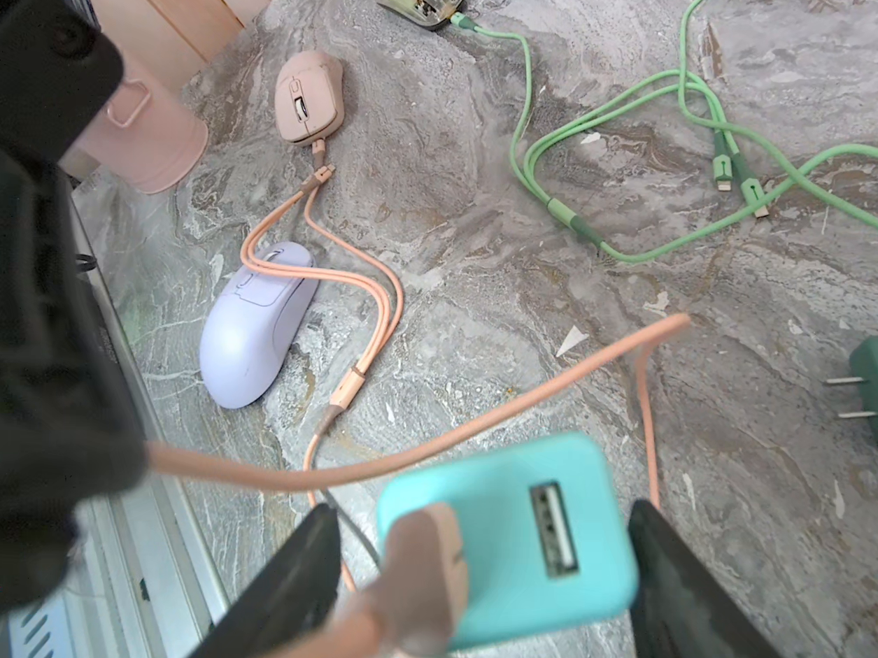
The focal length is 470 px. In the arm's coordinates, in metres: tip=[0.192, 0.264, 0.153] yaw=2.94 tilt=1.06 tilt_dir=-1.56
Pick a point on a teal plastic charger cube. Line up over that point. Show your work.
Teal plastic charger cube: at (595, 547)
Spot straight below the gripper: (488, 529)
Error right in the image ≈ 0.023 m
Error up in the image ≈ -0.003 m
Image right, in the arm's axes = (cos(yaw), sin(yaw)) = (cos(2.94), sin(2.94)) = (-0.980, 0.200)
Image up, in the arm's axes = (-sin(yaw), cos(yaw)) = (-0.200, -0.980)
Move = error right * image right + error up * image up = 0.023 * (-0.980, 0.200) + (-0.003) * (-0.200, -0.980) = (-0.022, 0.008) m
Target = tip + move = (0.192, 0.264) + (-0.022, 0.008) = (0.170, 0.272) m
Length of the move = sqrt((-0.022)^2 + 0.008^2) = 0.023 m
Lined up before the move (within 0.02 m)? 0.023 >= 0.02, so no
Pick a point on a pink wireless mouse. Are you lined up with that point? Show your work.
Pink wireless mouse: at (309, 99)
Spot straight below the gripper: (488, 529)
Error right in the image ≈ -0.203 m
Error up in the image ≈ 0.316 m
Image right, in the arm's axes = (cos(yaw), sin(yaw)) = (cos(2.94), sin(2.94)) = (-0.980, 0.200)
Image up, in the arm's axes = (-sin(yaw), cos(yaw)) = (-0.200, -0.980)
Move = error right * image right + error up * image up = -0.203 * (-0.980, 0.200) + 0.316 * (-0.200, -0.980) = (0.136, -0.350) m
Target = tip + move = (0.192, 0.264) + (0.136, -0.350) = (0.328, -0.086) m
Length of the move = sqrt(0.136^2 + (-0.350)^2) = 0.375 m
Lined up (within 0.02 m)? 0.375 >= 0.02, so no
